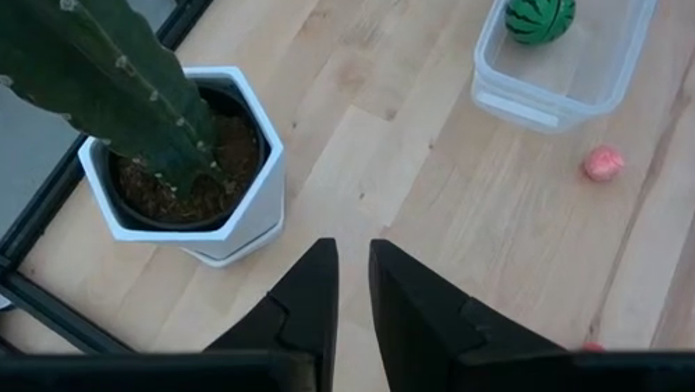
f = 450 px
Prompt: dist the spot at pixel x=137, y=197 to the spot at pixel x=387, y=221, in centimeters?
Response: 22.2 cm

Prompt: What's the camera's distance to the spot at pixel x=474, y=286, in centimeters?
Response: 40.9 cm

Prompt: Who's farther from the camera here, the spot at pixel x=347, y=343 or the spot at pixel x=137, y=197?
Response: the spot at pixel x=347, y=343

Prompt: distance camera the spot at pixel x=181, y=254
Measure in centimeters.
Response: 41.9 cm

